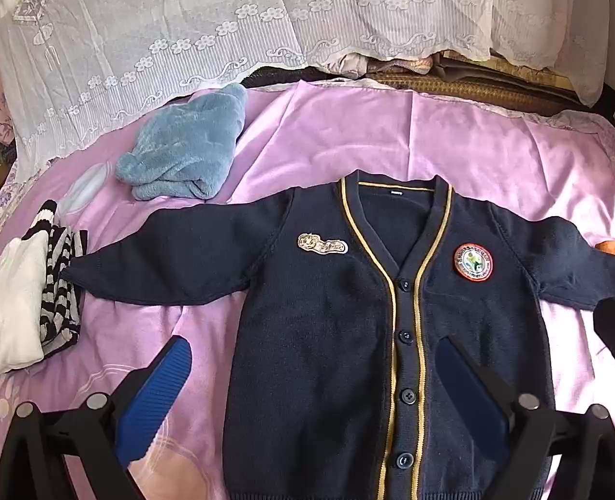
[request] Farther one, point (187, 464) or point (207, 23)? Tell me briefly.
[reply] Looks like point (207, 23).
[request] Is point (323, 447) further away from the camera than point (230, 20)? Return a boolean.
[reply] False
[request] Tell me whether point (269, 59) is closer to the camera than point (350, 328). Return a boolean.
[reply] False
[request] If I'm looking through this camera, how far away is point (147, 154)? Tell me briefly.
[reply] The depth is 15.4 in.
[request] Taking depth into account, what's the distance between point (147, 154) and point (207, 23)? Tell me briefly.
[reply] Roughly 16.0 in.
